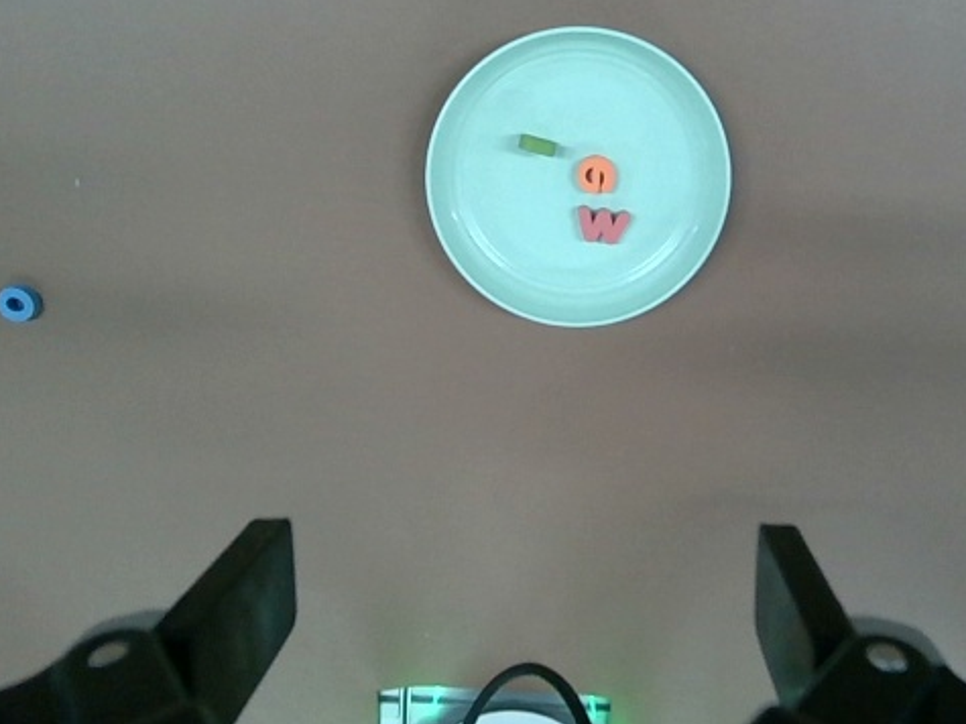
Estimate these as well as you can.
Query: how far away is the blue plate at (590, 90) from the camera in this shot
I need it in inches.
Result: It's roughly 20.2 in from the lens.
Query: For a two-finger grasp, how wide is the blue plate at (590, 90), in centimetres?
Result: Something like 19.8 cm.
